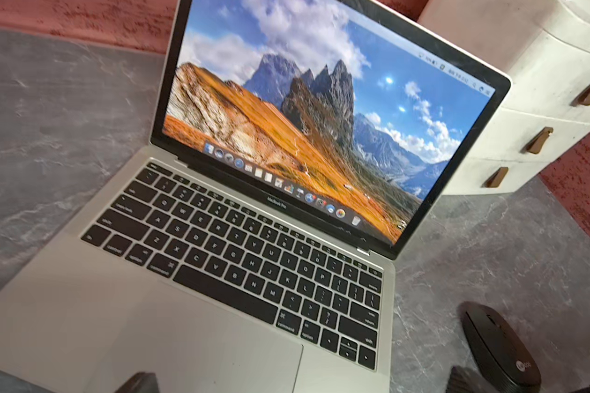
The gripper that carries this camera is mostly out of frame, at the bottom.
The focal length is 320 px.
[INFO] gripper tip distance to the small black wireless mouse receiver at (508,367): 32 cm
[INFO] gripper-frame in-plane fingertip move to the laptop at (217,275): 8 cm to the left and 9 cm down
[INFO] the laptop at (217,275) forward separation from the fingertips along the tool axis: 16 cm
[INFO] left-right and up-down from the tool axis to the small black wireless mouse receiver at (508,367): 21 cm to the right and 19 cm down
